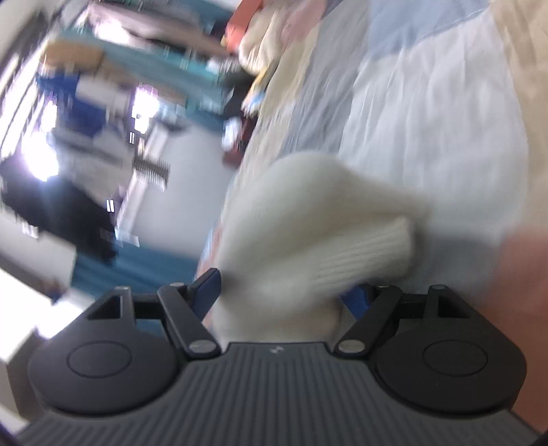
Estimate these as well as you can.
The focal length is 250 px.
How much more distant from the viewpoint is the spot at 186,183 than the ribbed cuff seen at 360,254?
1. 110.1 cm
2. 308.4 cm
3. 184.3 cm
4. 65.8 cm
3.
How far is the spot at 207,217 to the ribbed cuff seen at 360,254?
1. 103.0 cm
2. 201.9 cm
2.
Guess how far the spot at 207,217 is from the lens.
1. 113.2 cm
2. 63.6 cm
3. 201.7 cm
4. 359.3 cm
3.
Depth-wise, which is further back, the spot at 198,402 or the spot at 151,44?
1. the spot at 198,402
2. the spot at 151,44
2.
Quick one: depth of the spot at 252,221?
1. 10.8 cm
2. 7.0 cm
1.
